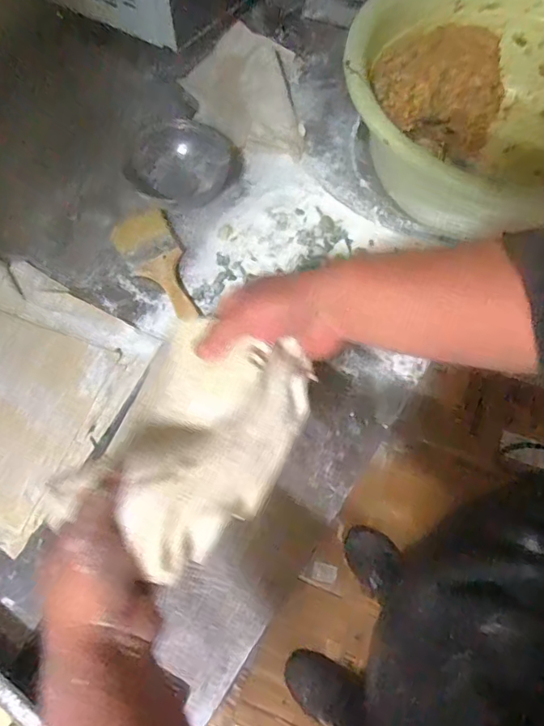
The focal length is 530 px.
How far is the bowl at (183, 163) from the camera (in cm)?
75.7
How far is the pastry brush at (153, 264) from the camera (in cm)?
69.6
